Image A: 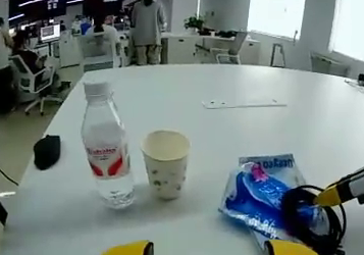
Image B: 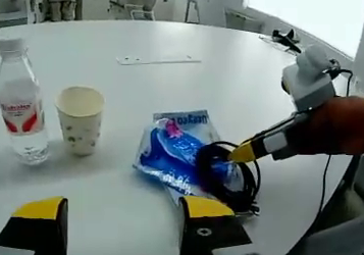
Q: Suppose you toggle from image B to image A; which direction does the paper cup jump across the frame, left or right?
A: Right
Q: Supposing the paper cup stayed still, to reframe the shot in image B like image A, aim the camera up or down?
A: Up
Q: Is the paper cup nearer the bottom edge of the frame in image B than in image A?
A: No
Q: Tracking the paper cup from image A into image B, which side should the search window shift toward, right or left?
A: Left
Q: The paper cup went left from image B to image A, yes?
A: No
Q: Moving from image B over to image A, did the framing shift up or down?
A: Up
